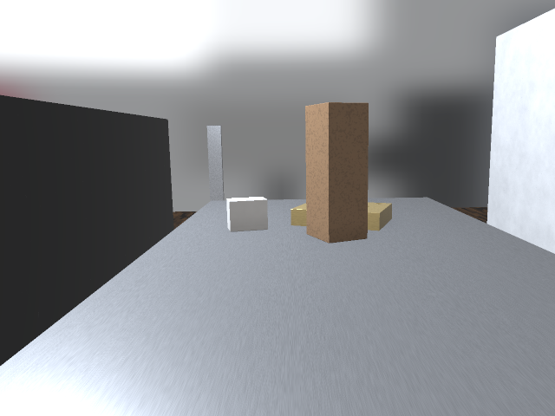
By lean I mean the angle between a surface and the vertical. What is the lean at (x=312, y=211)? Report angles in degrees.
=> 0 degrees.
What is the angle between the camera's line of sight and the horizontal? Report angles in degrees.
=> 9 degrees.
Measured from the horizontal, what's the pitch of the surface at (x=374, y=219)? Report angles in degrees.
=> 90 degrees.
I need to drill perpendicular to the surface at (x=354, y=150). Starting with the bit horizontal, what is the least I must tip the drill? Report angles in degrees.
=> 0 degrees.
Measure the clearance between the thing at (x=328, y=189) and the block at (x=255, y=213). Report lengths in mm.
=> 98mm.
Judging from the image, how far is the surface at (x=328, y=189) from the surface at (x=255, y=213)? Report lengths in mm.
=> 206mm.
